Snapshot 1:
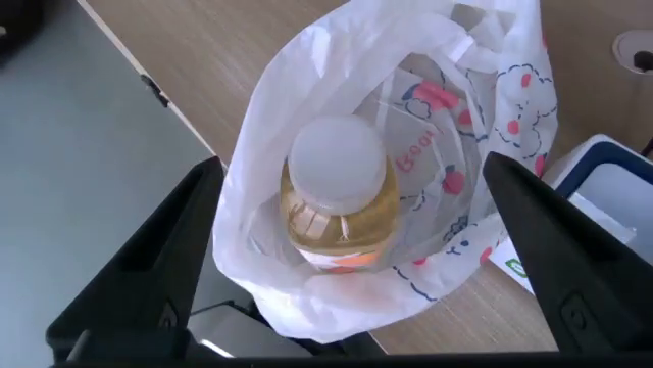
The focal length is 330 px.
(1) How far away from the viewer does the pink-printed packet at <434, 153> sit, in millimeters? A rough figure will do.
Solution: About 314 millimeters
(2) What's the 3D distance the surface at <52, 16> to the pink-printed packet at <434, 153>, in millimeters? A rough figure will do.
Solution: About 1873 millimeters
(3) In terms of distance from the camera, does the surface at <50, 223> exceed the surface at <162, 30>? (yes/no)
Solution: Yes
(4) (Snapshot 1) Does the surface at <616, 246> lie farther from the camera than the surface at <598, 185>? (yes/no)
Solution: No
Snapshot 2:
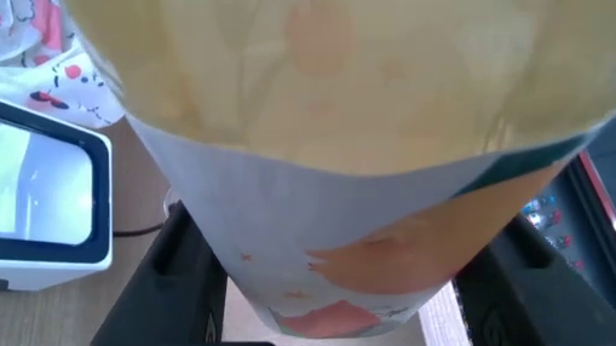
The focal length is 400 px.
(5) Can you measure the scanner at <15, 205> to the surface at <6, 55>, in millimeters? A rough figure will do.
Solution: About 143 millimeters
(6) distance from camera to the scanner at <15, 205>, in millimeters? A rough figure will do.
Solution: About 200 millimeters
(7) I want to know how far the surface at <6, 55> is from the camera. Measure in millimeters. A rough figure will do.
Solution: About 277 millimeters
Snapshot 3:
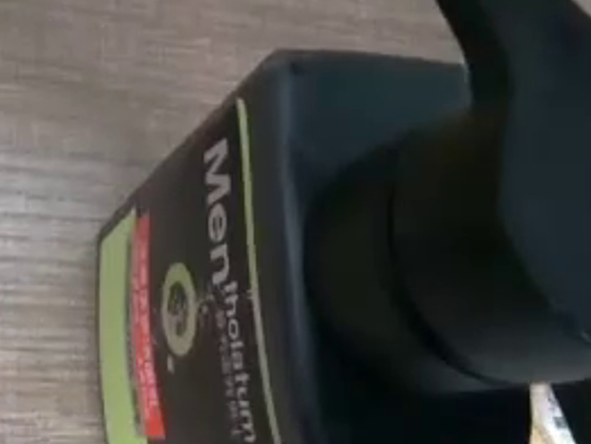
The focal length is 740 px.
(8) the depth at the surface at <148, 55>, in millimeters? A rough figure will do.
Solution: About 202 millimeters
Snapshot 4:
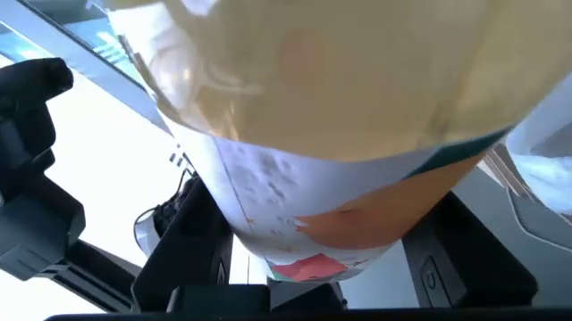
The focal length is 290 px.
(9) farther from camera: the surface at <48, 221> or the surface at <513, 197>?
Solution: The surface at <513, 197>
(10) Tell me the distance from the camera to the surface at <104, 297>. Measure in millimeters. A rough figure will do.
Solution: About 347 millimeters
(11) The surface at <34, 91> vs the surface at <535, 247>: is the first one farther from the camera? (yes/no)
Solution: No
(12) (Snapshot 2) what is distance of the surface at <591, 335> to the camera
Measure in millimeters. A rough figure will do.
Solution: About 70 millimeters
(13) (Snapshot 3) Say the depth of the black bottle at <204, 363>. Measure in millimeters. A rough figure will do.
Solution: About 121 millimeters
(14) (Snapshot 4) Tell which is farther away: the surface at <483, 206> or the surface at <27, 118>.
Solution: The surface at <483, 206>
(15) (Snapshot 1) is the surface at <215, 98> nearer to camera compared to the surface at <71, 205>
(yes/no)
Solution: Yes
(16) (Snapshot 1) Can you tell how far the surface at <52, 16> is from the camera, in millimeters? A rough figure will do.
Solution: About 1459 millimeters
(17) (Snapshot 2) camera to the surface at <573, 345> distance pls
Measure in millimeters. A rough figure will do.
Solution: About 68 millimeters
